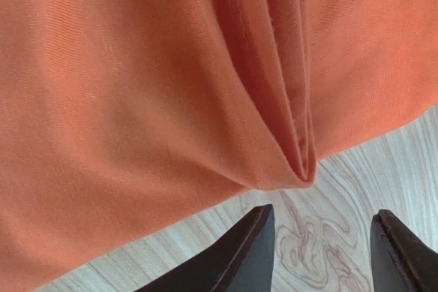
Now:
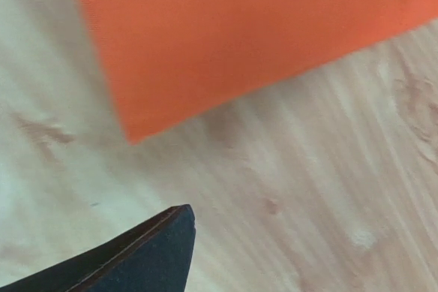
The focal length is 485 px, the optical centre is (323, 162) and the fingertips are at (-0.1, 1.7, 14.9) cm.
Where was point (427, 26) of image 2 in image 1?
[328, 160]
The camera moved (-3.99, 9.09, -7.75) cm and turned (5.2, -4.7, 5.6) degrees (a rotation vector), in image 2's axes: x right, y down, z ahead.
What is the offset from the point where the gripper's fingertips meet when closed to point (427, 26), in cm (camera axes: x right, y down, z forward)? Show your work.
Same point in image 1: (328, 160)
Lens distortion: small
With the camera's turn undone = (328, 160) rotated by (-5.2, 4.7, -5.6) degrees = (370, 202)
Parallax in y = 202 − 26 = 176 px
Pixels from centre = 202 − 162 = 40 px
Depth = (focal length × move down − pixels from centre × move ahead) / parallax = (485 × 9.09 − 40 × (-7.75)) / 176 = (4408.65 − (-310)) / 176 = 4718.65 / 176 = 26.8 cm
Right of the camera = (x − centre x) × depth / focal length = (427 − 323) × 26.8 / 485 = 5.7 cm
Down from the camera = (y − centre y) × depth / focal length = (26 − 162) × 26.8 / 485 = -7.5 cm
From the fingertips = (right, down, depth) − fingertips = (5.7, -7.5, 26.8) − (-0.1, 1.7, 14.9) = (5.8, -9.2, 11.9) cm
If I closed now, would that point be between the fingertips? no
